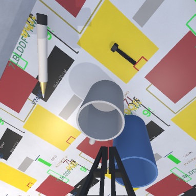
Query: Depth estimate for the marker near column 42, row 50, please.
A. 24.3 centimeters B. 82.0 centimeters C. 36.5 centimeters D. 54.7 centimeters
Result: A.
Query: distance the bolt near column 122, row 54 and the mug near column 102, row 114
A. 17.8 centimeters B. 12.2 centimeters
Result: B.
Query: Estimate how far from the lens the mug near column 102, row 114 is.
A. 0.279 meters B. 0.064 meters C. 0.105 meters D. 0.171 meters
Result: A.
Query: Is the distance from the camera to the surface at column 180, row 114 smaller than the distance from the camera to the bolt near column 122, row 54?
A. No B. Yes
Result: A.
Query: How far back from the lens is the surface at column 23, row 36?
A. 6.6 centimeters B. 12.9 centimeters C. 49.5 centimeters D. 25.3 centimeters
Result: D.
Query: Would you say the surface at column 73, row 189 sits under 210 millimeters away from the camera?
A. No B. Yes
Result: A.
